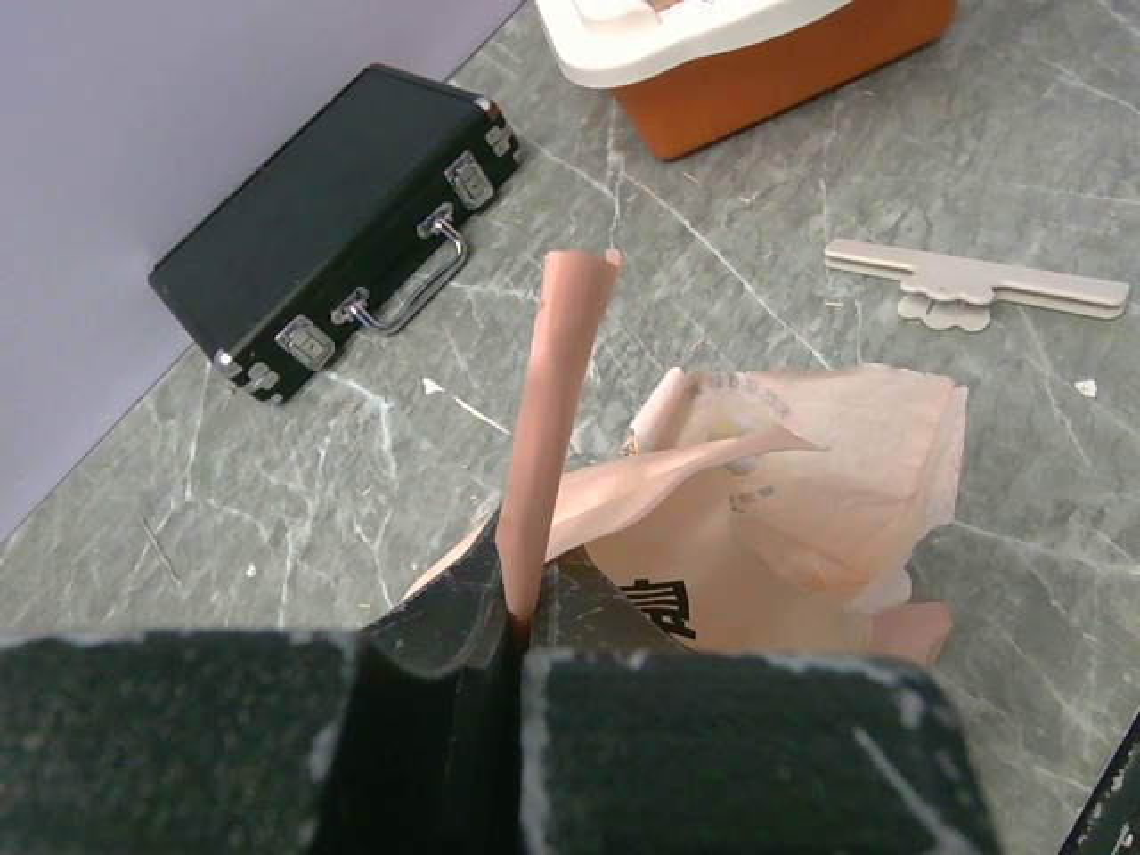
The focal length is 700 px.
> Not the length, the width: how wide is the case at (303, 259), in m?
About 0.291 metres.
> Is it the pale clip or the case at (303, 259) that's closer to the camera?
The pale clip is closer.
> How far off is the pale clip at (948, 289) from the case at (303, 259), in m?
0.444 metres
